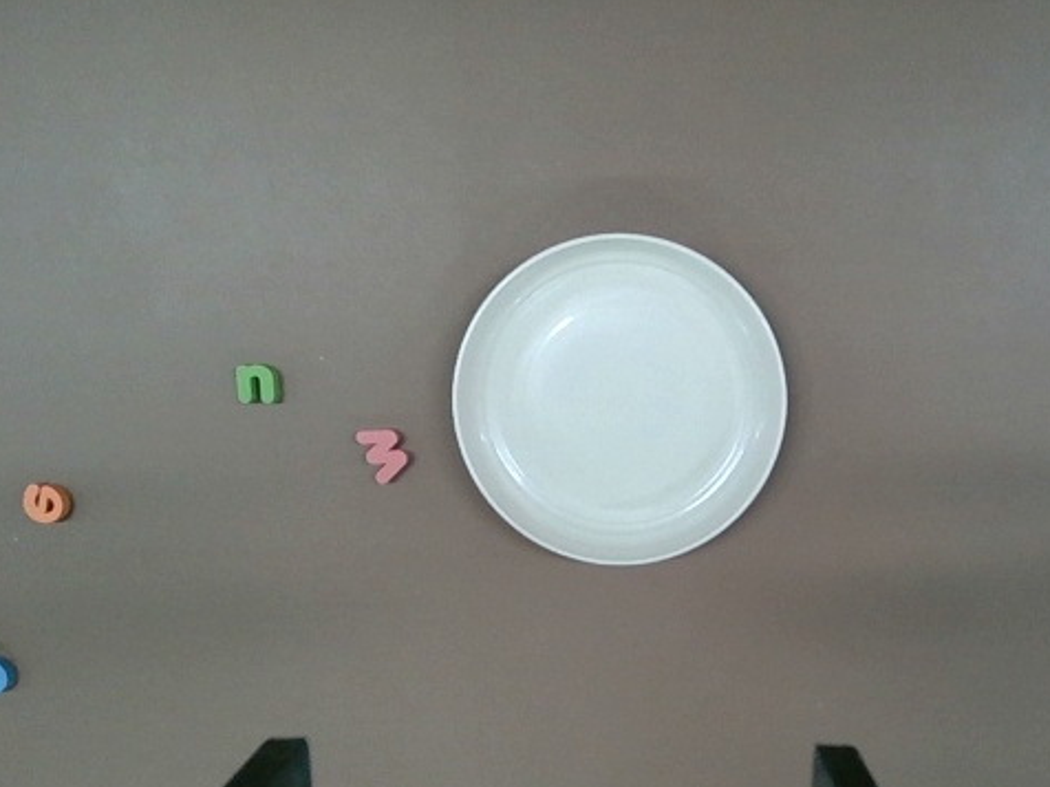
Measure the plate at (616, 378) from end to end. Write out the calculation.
Physical span ≈ 19.9 cm
Opposite edges: (453, 399), (786, 399)
Span in the image = 786 − 453 = 333 px
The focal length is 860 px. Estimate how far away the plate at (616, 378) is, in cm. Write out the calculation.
Distance from the camera = focal length × physical span / span in the image = 860 × 19.9 / 333 = 51.4 cm
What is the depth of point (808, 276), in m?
0.516
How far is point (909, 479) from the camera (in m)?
0.536
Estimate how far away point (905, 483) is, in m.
0.536
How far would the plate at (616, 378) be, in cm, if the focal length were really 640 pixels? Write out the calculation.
Distance from the camera = focal length × physical span / span in the image = 640 × 19.9 / 333 = 38.2 cm
